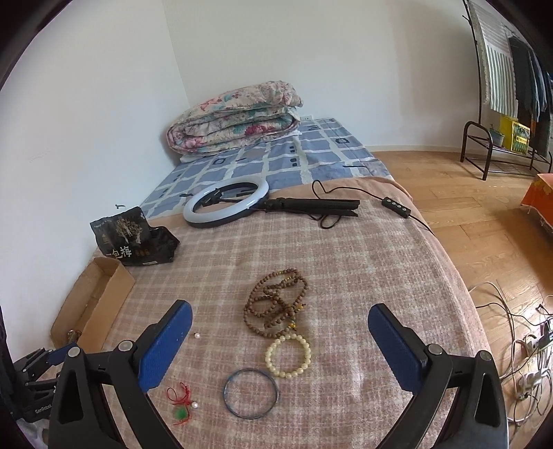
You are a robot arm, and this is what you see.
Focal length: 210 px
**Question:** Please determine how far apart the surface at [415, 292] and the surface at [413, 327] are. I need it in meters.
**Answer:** About 0.058 meters

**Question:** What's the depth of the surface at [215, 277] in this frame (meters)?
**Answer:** About 0.377 meters

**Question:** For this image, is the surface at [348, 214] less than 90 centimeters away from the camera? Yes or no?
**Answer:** Yes

